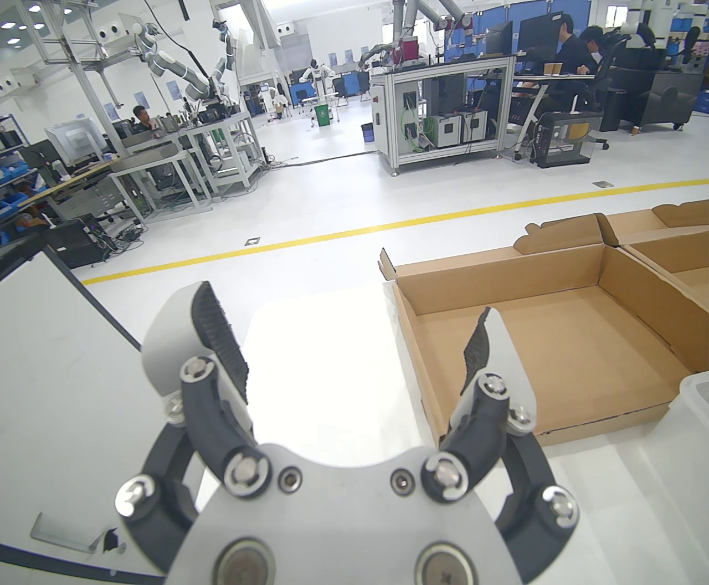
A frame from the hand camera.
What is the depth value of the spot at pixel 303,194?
2.94 metres
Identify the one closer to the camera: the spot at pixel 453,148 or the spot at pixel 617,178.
the spot at pixel 617,178
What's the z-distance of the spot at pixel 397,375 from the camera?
0.35 metres
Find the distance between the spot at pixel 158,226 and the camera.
3.09 metres
